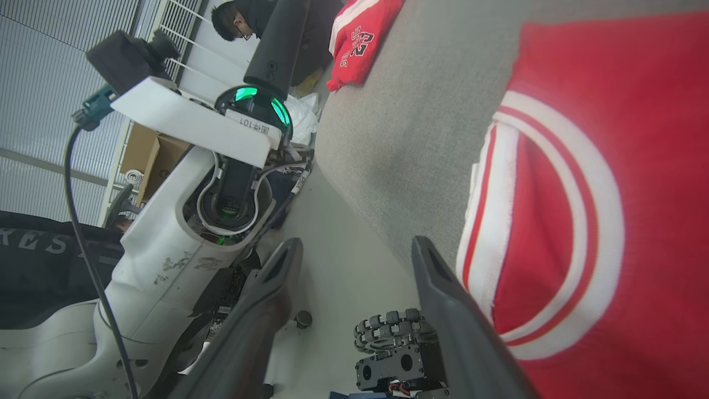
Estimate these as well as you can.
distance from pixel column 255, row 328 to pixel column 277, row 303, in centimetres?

Roughly 1.1 cm in a straight line.

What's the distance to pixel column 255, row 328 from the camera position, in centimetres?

Around 6.6 cm.

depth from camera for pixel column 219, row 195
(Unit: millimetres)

I'd estimate 165 mm.

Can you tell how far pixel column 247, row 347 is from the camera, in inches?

Roughly 2.4 in from the viewpoint.

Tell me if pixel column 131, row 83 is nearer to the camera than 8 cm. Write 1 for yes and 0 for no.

0

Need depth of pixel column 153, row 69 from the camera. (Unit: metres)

Roughly 0.154 m.

